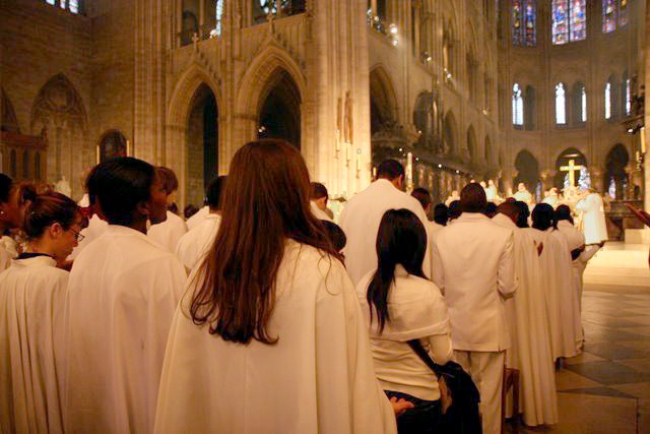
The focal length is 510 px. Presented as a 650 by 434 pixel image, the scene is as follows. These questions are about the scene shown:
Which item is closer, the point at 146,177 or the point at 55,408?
the point at 146,177

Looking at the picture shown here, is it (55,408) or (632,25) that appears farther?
(632,25)

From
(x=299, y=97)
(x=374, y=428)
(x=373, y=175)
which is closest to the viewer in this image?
(x=374, y=428)

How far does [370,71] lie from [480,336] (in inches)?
716

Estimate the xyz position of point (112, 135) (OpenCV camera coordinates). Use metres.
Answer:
(-9.42, -3.60, 22.56)

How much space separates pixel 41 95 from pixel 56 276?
2168cm

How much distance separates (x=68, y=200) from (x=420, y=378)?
6.39 ft

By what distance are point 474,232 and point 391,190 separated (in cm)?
125

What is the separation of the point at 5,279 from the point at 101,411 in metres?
0.89

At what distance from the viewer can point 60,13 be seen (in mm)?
21703

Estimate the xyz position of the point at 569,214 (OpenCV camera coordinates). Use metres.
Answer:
(3.22, -0.03, 6.72)

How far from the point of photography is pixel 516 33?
136ft

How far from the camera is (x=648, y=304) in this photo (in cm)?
942

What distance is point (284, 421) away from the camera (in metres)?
1.41

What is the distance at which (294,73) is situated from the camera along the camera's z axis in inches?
738

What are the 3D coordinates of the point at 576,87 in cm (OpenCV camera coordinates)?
(1966, -1009, 3984)

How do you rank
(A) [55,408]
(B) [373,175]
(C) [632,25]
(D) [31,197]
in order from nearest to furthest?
(A) [55,408] → (D) [31,197] → (B) [373,175] → (C) [632,25]

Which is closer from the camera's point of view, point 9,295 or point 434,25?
point 9,295

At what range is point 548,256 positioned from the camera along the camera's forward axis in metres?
5.60

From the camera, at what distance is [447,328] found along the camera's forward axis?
234 cm

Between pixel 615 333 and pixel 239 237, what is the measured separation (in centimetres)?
726

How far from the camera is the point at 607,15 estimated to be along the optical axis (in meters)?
37.4

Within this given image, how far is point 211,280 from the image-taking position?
56.9 inches
